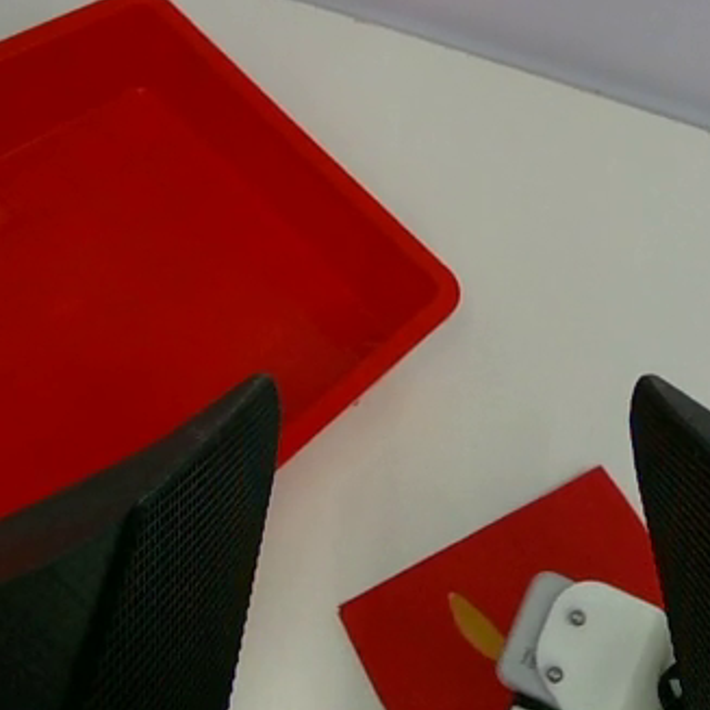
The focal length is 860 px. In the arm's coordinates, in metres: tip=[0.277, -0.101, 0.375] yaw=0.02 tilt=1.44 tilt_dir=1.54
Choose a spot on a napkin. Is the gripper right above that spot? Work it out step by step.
Napkin: at (413, 665)
Where the gripper would land: (233, 684)
Gap right in the image ~ 0.095 m
Gap up in the image ~ 0.013 m
Image right, in the arm's axes = (cos(yaw), sin(yaw)) = (cos(0.02), sin(0.02)) = (1.000, 0.020)
Image up, in the arm's axes = (-sin(yaw), cos(yaw)) = (-0.020, 1.000)
Move = gap right * image right + gap up * image up = 0.095 * (1.000, 0.020) + 0.013 * (-0.020, 1.000) = (0.095, 0.015) m
New position = tip + move = (0.277, -0.101) + (0.095, 0.015) = (0.372, -0.086) m
Length of the move = sqrt(0.095**2 + 0.015**2) = 0.096 m
Lined up (within 0.02 m)? 0.096 >= 0.02, so no
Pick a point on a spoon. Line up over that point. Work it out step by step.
Spoon: at (472, 624)
Where the gripper would land: (233, 684)
Gap right in the image ~ 0.127 m
Gap up in the image ~ 0.035 m
Image right, in the arm's axes = (cos(yaw), sin(yaw)) = (cos(0.02), sin(0.02)) = (1.000, 0.020)
Image up, in the arm's axes = (-sin(yaw), cos(yaw)) = (-0.020, 1.000)
Move = gap right * image right + gap up * image up = 0.127 * (1.000, 0.020) + 0.035 * (-0.020, 1.000) = (0.126, 0.038) m
New position = tip + move = (0.277, -0.101) + (0.126, 0.038) = (0.403, -0.063) m
Length of the move = sqrt(0.126**2 + 0.038**2) = 0.132 m
Lined up before the move (within 0.02 m)? 0.132 >= 0.02, so no
